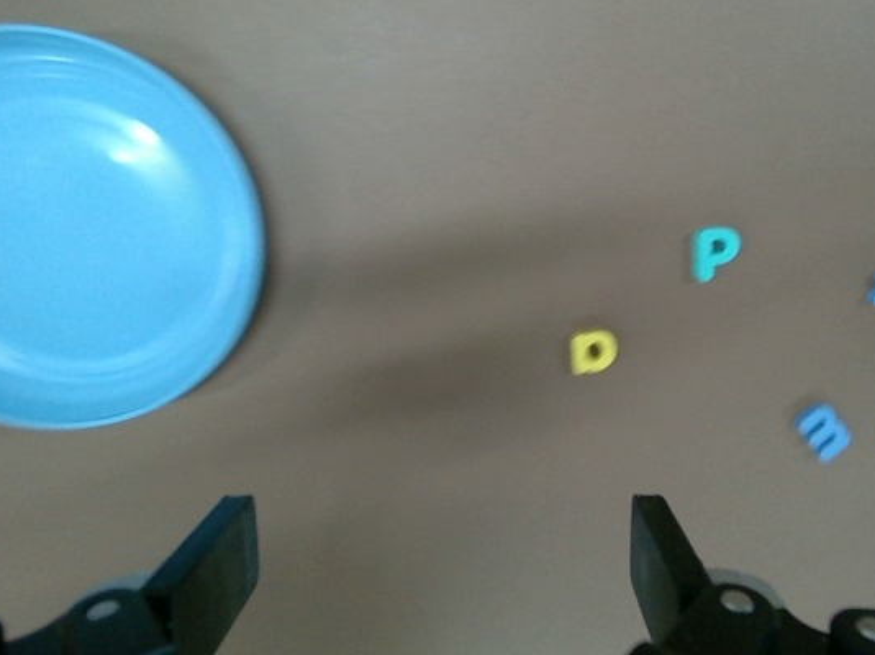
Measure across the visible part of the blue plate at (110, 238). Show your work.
Real span ≈ 19.0 cm
Edges: (109, 45), (109, 423)
Apparent span = 423 - 45 = 378 px
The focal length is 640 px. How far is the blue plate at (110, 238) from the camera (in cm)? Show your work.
Distance from the camera = focal length * real span / apparent span = 640 * 19.0 / 378 = 32.2 cm
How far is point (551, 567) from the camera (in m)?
0.407
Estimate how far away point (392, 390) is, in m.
0.370
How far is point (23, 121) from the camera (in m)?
0.314
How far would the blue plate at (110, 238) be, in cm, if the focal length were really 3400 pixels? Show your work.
Distance from the camera = focal length * real span / apparent span = 3400 * 19.0 / 378 = 170.9 cm
